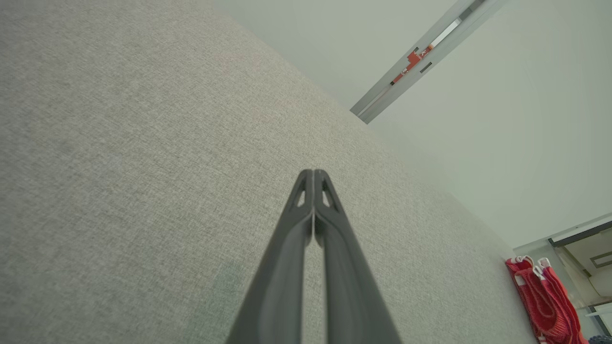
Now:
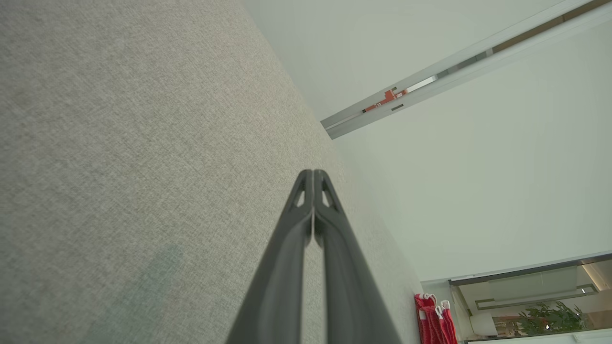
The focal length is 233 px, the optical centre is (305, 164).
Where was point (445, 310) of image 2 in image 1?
[546, 269]
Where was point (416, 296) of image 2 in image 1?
[507, 261]
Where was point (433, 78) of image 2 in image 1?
[456, 22]
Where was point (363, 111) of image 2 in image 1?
[391, 83]
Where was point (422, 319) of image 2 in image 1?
[521, 284]
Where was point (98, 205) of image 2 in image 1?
[145, 220]
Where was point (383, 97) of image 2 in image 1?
[408, 62]
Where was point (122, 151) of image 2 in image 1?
[156, 171]
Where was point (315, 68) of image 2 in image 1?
[328, 59]
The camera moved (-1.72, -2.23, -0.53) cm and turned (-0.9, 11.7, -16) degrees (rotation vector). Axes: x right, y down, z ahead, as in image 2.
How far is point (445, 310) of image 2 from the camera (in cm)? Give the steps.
Same point in image 1: (546, 269)
Lens distortion: too large to triangulate
Depth ≈ 44.8 cm
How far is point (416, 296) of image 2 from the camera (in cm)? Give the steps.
Same point in image 1: (507, 261)
Lens distortion: too large to triangulate
Depth ≈ 53.8 cm
